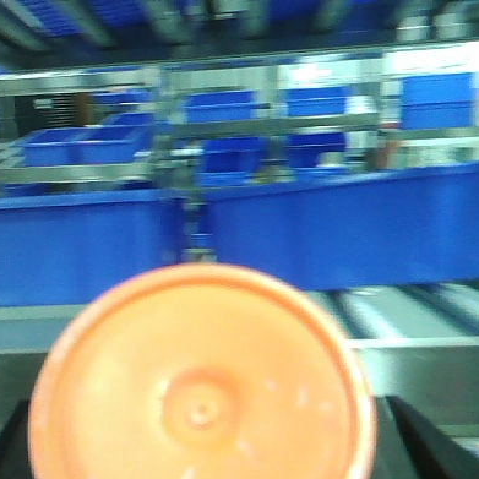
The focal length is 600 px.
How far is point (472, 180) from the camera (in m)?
0.856
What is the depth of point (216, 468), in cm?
8.8
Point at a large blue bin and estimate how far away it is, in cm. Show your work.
Pixel: (60, 248)
Edge pixels: (38, 196), (46, 305)
Span in the image = √((46 - 38)² + (305 - 196)²) = 109 px
Actual span ≈ 14.8 cm
Depth = focal length × actual span / span in the image = 600 × 14.8 / 109 = 81.5 cm
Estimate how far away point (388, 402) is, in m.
0.109
